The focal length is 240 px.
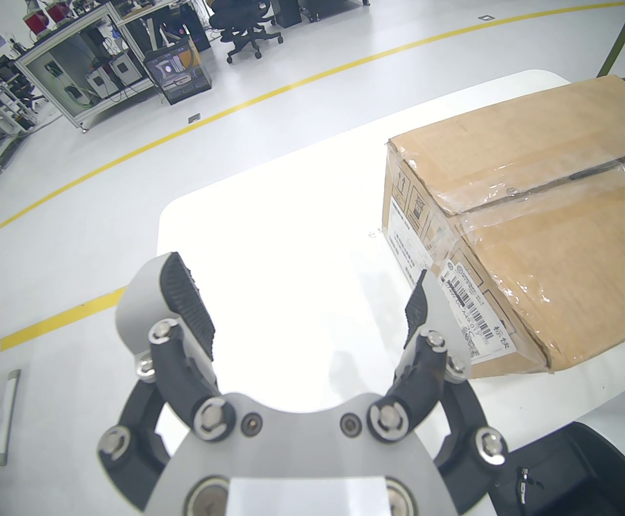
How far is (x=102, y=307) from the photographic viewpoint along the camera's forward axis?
1.147 m

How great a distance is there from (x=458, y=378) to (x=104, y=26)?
4.160 m

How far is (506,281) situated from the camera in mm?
149

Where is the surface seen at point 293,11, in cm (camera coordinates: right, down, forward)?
(-12.6, -315.3, 273.8)

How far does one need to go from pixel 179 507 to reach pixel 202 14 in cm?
482.3

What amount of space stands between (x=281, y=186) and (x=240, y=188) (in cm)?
9.4

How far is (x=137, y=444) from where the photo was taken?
2.54 inches

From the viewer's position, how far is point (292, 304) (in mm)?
355

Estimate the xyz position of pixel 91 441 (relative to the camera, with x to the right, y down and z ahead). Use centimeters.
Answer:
(-82.9, 70.5, 82.2)

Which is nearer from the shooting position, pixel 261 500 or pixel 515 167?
pixel 261 500

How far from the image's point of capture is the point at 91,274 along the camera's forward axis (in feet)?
4.280

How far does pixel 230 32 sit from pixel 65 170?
2300 millimetres

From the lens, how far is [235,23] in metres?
2.376

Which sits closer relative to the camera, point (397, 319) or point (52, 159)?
point (397, 319)

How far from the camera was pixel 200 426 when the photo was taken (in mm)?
57

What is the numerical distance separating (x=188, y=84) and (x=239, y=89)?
22.83 inches

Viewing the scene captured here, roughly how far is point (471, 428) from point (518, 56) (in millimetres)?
2761

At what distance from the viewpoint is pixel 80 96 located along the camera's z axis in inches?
92.61

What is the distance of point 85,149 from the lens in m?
2.267

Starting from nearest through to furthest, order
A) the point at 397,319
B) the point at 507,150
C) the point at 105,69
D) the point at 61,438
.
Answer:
the point at 507,150, the point at 397,319, the point at 61,438, the point at 105,69

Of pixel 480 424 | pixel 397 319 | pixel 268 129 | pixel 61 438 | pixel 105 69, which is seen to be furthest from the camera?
pixel 105 69

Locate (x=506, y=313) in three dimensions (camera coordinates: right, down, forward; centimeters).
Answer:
(13.7, 3.5, 15.1)

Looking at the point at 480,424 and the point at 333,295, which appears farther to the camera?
the point at 333,295
